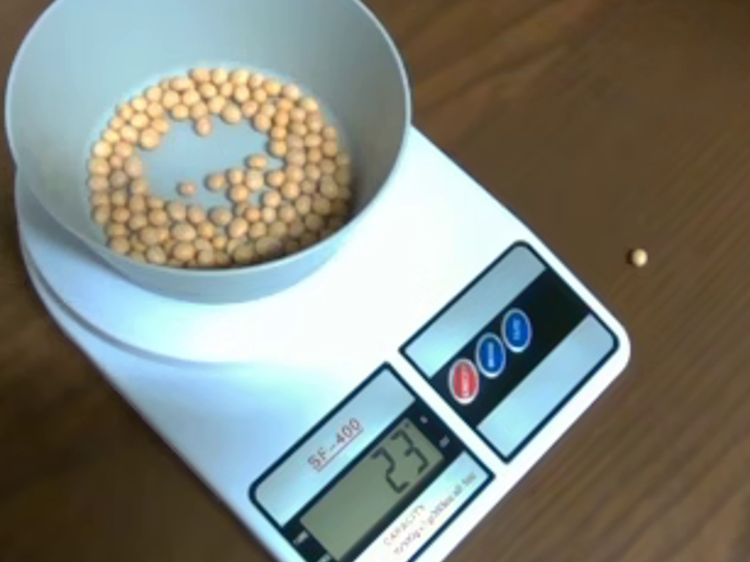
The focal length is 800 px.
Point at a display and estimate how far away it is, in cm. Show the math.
Position in the image: (394, 467)
Edges: (320, 541), (425, 439)
Apparent size = √((425 − 320)² + (541 − 439)²) = 146 px
Physical size ≈ 5.0 cm
Distance from the camera = focal length × physical size ÷ apparent size = 800 × 5.0 ÷ 146 = 27.4 cm
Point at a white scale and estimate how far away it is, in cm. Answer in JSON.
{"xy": [362, 399], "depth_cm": 27.5}
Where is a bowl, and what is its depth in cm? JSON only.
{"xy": [172, 13], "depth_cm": 26.8}
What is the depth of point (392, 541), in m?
0.265
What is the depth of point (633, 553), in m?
0.286
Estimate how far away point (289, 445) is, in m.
0.267
